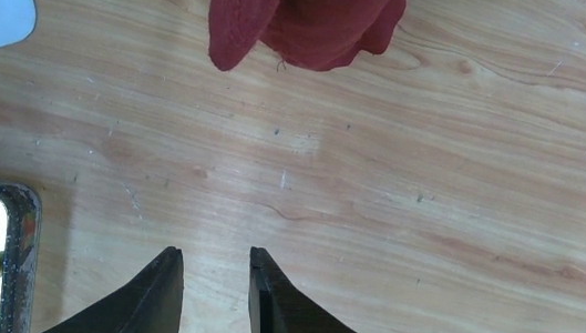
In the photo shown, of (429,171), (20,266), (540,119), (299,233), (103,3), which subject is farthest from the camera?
(540,119)

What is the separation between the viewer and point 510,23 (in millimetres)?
334

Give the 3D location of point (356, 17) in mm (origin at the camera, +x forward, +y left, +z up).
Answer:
(168, -21, 50)

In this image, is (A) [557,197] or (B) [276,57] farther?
(A) [557,197]

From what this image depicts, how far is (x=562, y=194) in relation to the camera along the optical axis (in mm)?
348

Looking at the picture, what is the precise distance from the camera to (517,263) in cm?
34.0

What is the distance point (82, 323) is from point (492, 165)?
11.97 inches

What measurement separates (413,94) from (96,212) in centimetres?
20.8

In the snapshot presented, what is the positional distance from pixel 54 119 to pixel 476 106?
26.2 centimetres

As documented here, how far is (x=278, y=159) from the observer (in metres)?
0.292

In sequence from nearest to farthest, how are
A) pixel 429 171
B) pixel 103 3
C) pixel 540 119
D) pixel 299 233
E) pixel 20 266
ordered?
pixel 20 266, pixel 103 3, pixel 299 233, pixel 429 171, pixel 540 119

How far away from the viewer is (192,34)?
27.7cm

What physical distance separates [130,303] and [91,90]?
7.92 inches

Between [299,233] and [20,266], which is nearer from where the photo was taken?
[20,266]

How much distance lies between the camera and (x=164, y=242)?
274mm

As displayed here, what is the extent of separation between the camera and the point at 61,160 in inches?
10.12

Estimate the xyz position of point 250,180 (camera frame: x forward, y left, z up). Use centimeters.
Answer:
(28.8, 2.6, -0.9)

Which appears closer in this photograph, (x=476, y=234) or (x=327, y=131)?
(x=327, y=131)

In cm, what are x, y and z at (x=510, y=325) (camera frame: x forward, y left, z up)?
(33.9, -14.8, -11.0)

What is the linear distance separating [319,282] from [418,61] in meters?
0.152

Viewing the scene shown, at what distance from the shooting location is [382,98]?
1.018ft

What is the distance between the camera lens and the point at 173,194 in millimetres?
275

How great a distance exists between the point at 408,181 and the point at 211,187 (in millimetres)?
127
